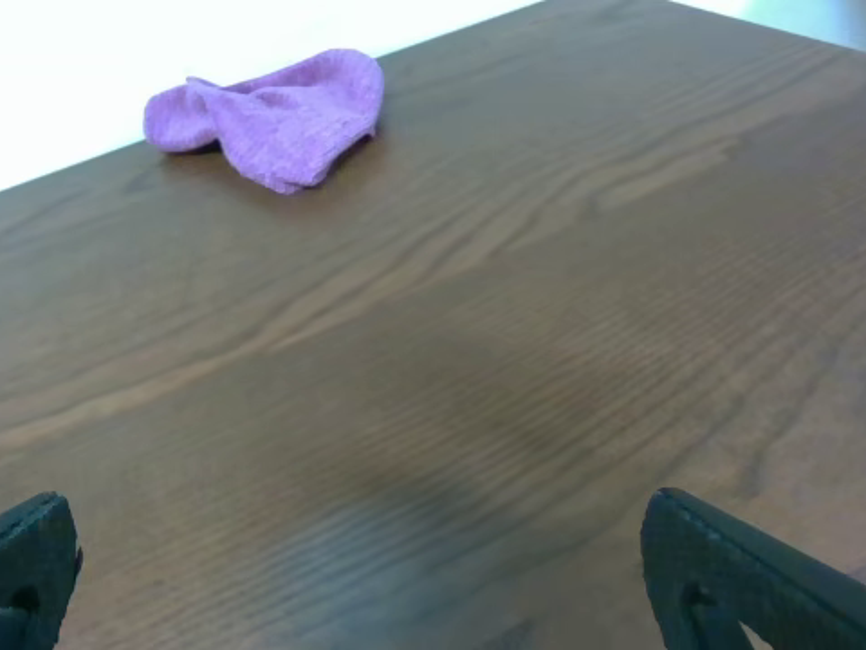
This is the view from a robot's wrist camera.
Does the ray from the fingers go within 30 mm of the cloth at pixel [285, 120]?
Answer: no
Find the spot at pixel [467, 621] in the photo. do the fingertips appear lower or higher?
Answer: Higher.
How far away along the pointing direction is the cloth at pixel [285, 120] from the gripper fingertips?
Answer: Approx. 0.40 m.
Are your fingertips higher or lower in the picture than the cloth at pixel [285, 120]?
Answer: Lower.
